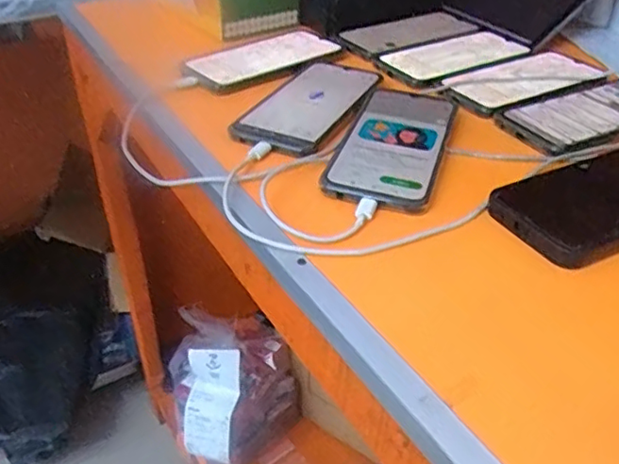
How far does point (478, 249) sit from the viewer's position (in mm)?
377

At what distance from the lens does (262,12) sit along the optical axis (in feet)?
2.267

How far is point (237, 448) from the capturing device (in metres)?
0.973

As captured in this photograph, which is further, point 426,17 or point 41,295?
point 41,295

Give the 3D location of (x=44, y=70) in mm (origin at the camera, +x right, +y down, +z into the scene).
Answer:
(-449, -274, 1012)

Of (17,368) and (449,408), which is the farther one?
(17,368)

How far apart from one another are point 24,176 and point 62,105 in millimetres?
284

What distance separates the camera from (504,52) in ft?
2.077

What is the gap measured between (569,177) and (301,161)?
0.197 meters

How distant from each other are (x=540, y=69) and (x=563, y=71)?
0.022 meters

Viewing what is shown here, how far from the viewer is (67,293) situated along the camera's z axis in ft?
4.236

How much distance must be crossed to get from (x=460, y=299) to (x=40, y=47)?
0.830 metres

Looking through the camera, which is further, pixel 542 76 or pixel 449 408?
pixel 542 76

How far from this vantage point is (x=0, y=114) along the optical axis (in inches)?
42.85

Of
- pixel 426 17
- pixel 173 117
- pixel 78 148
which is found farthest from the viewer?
pixel 78 148

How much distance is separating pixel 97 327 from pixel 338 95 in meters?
0.938

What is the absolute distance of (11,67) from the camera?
0.919 m

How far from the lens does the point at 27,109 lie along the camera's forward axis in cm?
111.2

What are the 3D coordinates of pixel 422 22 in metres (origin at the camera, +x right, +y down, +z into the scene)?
(0.132, -0.246, 0.700)

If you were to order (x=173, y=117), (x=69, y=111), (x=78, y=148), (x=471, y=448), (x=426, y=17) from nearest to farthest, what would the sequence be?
(x=471, y=448), (x=173, y=117), (x=426, y=17), (x=69, y=111), (x=78, y=148)

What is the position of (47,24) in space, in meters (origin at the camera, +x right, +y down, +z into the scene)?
(-0.370, -0.294, 0.844)

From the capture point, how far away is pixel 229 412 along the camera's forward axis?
3.007 ft

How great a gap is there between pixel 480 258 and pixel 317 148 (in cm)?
16.6
